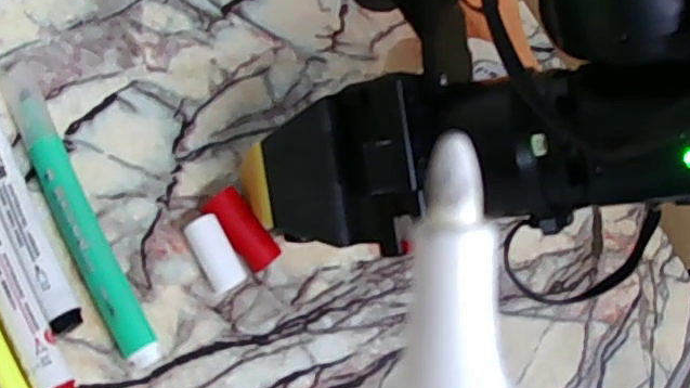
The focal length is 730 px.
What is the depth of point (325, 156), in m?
0.274
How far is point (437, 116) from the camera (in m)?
0.269
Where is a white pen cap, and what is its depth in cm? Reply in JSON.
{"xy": [217, 254], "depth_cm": 29.0}
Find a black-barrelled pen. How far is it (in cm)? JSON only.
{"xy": [447, 379], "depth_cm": 5.8}
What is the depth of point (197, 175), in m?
0.314
